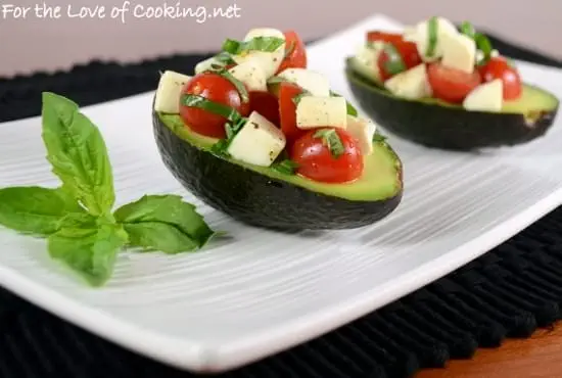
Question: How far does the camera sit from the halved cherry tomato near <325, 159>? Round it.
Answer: 0.53 metres

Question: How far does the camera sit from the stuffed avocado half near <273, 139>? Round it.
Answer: 0.53 metres

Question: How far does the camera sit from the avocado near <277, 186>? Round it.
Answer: 0.53 metres

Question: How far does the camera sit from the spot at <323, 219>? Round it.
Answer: 0.53 metres

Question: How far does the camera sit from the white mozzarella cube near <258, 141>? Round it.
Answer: 0.53 metres

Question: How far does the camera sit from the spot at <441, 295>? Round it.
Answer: 0.52 metres

